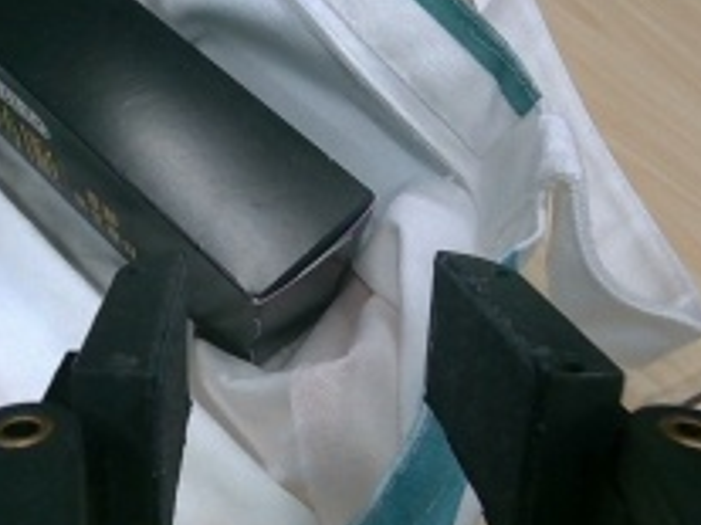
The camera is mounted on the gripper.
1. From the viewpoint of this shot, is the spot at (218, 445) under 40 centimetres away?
yes
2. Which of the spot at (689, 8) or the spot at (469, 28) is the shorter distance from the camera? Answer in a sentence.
The spot at (469, 28) is closer.
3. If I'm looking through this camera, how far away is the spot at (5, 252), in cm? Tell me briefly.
Around 20.8 centimetres.
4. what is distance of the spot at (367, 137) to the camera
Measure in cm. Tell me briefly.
Around 23.4 centimetres.
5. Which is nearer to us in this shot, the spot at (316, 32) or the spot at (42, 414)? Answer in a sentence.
The spot at (42, 414) is the nearer one.
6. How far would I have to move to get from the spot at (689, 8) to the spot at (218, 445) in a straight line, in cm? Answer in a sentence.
I'd say 30.8 centimetres.
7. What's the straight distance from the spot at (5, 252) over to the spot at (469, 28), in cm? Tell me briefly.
Around 14.6 centimetres, point to point.
